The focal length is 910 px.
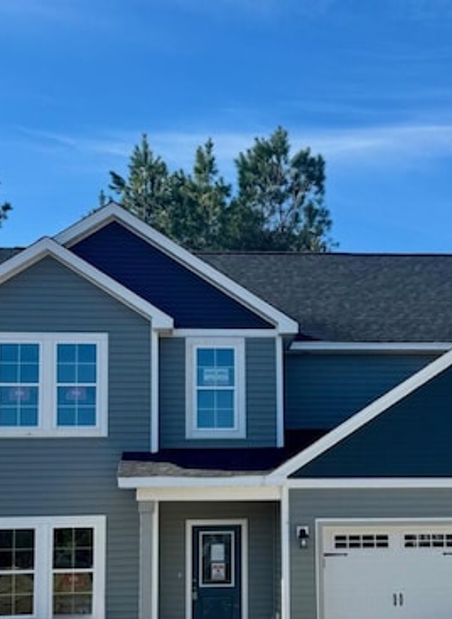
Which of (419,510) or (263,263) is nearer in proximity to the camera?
(419,510)

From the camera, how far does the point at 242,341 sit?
17.2 metres

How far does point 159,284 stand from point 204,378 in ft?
6.68

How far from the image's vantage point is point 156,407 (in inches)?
644

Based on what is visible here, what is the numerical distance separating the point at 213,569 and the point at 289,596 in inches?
83.8

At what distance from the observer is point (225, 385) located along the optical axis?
671 inches

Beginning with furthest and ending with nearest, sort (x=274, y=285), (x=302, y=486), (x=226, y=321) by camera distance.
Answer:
(x=274, y=285)
(x=226, y=321)
(x=302, y=486)

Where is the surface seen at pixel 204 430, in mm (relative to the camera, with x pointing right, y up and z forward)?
(-385, -2274, 16795)

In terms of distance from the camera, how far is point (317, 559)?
47.6ft

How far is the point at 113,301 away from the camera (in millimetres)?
16586

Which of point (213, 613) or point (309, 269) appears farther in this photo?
point (309, 269)

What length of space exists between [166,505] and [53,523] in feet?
6.48

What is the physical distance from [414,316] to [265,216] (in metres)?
21.8

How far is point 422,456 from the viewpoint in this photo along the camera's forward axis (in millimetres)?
14831

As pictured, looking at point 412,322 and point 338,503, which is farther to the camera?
point 412,322

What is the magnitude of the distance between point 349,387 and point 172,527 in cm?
477

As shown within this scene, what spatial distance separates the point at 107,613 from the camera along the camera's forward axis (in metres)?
15.1

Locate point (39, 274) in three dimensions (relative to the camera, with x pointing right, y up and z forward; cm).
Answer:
(-328, 57, 1652)

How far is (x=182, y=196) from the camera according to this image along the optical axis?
3745 centimetres

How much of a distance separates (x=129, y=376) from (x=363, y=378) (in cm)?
495

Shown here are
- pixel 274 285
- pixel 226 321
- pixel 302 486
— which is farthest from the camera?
pixel 274 285

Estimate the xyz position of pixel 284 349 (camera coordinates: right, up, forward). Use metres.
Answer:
(1.16, -0.84, 18.12)

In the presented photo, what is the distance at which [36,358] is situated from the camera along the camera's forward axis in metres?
16.2
